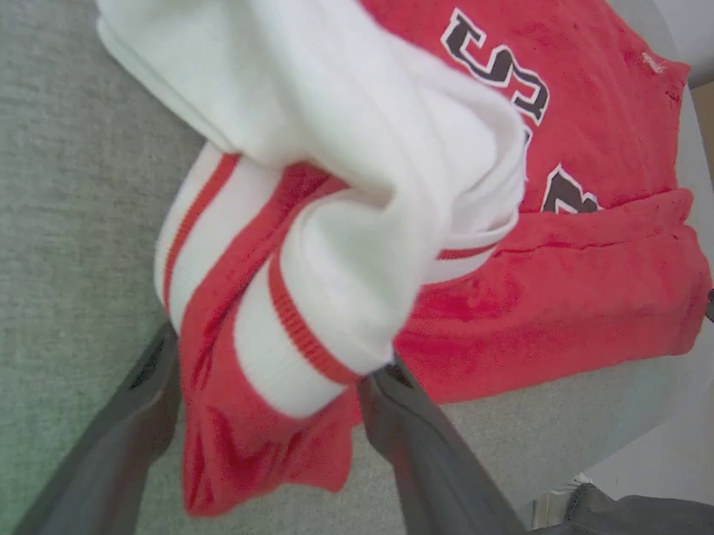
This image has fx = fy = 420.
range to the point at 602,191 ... 22.8 cm
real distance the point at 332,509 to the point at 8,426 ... 9.0 cm
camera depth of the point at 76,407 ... 7.8 cm
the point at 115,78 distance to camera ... 8.2 cm
